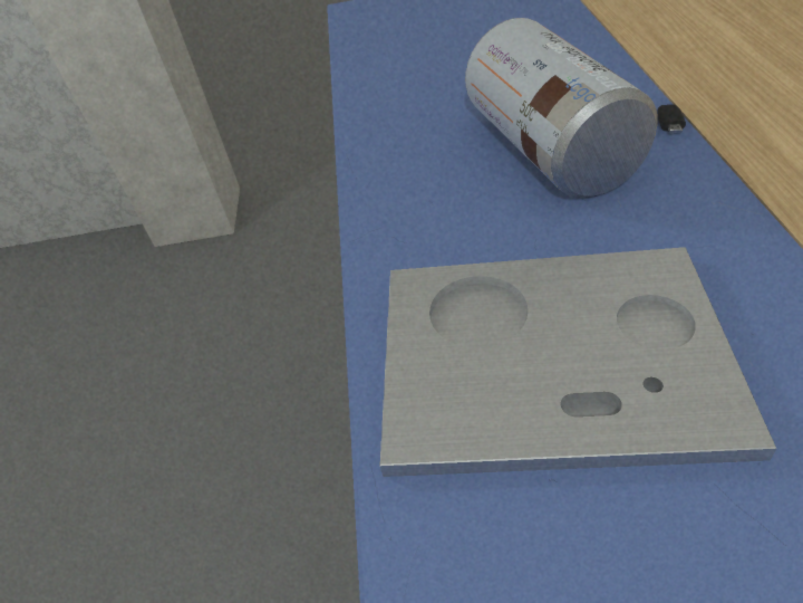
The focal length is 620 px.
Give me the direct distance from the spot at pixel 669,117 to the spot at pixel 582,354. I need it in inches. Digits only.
8
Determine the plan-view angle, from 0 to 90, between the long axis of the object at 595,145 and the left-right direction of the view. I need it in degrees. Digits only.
70
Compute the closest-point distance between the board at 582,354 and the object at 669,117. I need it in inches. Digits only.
5
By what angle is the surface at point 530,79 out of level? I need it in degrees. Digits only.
39
